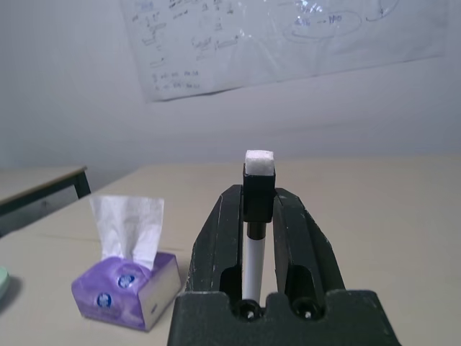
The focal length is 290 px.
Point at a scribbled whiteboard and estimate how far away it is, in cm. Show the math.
Position in the image: (287, 42)
Edge pixels: (132, 50), (444, 50)
Span in the image = 444 - 132 = 312 px
True span ≈ 148.1 cm
Distance from the camera = focal length × true span / span in the image = 290 × 148.1 / 312 = 137.7 cm
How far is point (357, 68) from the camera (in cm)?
127.4
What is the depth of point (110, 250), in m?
0.43
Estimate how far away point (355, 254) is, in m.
0.48
